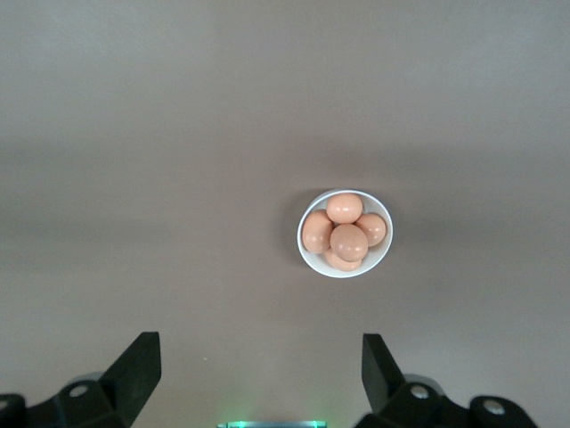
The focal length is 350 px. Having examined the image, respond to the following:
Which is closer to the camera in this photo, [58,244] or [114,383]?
[114,383]

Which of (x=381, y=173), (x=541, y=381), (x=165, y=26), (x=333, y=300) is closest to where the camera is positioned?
(x=165, y=26)

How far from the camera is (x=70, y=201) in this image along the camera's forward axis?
0.44 meters

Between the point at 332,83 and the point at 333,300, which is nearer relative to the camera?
the point at 332,83

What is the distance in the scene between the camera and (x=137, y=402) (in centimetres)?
12.8

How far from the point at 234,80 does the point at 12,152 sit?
287mm

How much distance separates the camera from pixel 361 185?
17.64 inches

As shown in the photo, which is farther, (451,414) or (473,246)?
(473,246)

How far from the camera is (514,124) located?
1.398 ft

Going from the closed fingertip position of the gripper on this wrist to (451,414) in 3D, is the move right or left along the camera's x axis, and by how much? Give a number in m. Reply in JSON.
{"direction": "right", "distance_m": 0.060}

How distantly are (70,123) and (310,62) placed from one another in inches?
11.51

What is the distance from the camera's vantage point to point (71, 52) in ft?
1.25

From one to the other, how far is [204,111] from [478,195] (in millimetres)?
372

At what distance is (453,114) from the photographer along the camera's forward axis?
419 millimetres

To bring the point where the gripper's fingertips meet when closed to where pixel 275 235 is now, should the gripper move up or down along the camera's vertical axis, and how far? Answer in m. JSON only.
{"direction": "up", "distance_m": 0.032}

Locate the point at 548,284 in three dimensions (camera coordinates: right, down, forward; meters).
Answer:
(0.395, 0.105, 0.517)

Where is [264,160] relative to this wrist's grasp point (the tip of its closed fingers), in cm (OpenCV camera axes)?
(-1.7, -12.9, 26.8)

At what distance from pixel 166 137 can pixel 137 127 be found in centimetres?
3.5

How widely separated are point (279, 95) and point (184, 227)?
0.21 meters

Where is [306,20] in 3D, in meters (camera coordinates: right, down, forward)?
(0.022, -0.214, 0.376)

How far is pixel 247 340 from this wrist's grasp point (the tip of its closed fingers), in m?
0.40

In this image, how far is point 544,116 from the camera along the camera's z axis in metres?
0.42

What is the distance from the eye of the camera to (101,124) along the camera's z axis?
0.41 m

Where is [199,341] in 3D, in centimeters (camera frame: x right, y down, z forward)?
(-13.5, 19.6, 53.3)

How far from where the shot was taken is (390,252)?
487 millimetres

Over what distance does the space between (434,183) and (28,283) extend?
579 millimetres

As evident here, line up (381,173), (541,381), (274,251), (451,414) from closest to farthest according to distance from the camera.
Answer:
(451,414) < (381,173) < (274,251) < (541,381)
